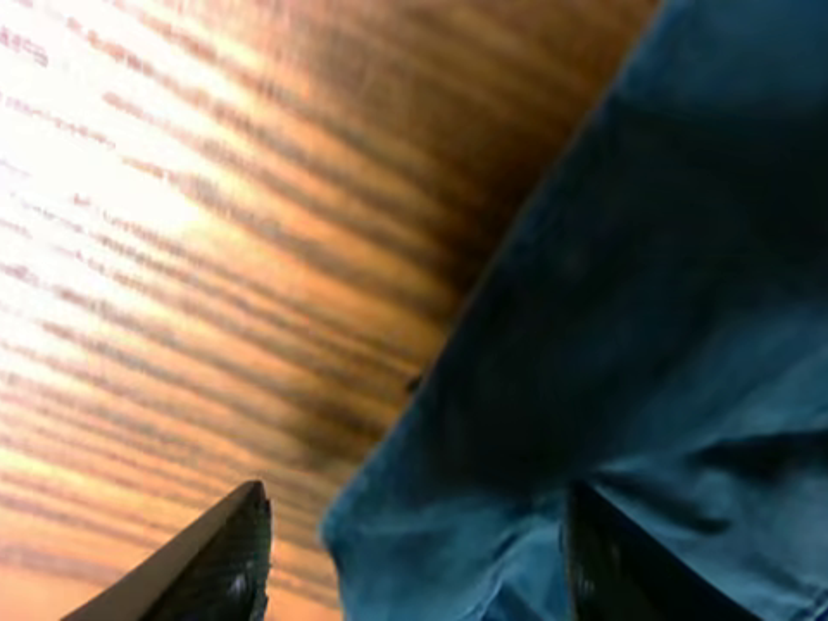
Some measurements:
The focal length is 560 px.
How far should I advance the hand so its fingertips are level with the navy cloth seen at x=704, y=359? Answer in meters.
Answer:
0.009m
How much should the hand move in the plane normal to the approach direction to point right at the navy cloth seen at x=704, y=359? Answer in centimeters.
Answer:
4.8cm right, 2.5cm up
